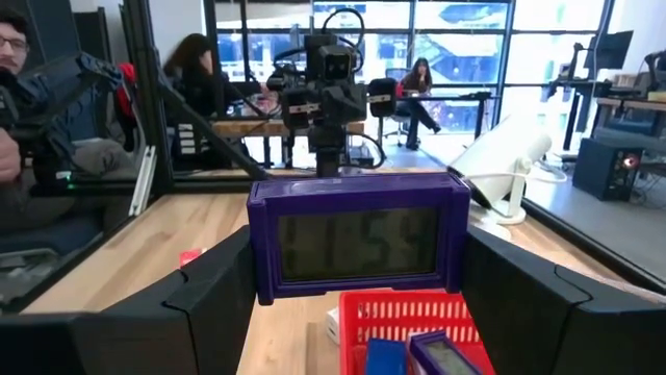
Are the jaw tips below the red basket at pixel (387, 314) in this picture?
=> No.
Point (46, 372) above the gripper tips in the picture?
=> No.
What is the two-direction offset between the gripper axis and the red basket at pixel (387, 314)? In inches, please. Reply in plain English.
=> The gripper should go 1.6 inches to the right and 6.6 inches down.
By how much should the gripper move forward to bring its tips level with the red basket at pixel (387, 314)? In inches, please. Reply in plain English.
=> Still 6.2 inches.
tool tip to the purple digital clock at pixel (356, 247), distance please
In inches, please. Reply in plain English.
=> I estimate 0.4 inches.
